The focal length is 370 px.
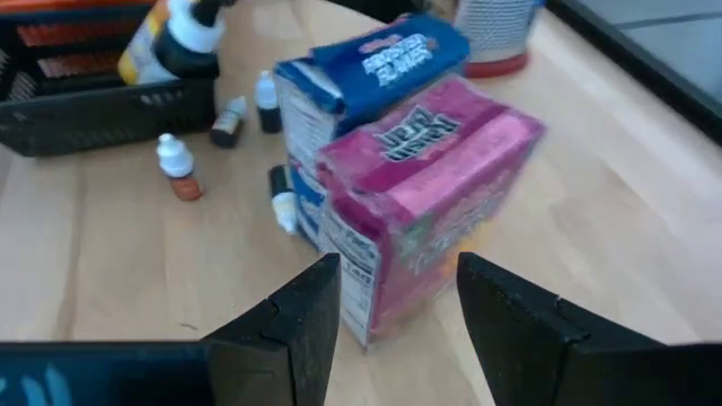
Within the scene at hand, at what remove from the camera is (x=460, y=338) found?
0.204 meters

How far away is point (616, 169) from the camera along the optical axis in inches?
11.76

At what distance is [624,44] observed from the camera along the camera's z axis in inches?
14.87

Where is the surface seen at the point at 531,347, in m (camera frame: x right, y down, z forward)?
(0.031, 0.026, 0.067)

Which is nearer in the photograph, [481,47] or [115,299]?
[115,299]

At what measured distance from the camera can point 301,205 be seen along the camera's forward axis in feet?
0.629

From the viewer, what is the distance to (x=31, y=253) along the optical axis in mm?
213

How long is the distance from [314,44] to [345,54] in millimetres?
264

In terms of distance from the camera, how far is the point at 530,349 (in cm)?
6.7

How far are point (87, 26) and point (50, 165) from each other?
0.115m

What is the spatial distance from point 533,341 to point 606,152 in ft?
1.022

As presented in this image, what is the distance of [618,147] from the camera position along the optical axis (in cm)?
31.7

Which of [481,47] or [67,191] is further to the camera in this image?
[481,47]

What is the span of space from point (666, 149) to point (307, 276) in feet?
1.228

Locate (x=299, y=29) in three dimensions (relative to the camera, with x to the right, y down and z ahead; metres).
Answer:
(-0.066, -0.187, 0.385)

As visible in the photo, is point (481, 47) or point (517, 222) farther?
point (481, 47)

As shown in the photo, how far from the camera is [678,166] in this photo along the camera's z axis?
0.308m

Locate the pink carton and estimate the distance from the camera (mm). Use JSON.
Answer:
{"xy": [429, 179], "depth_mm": 111}
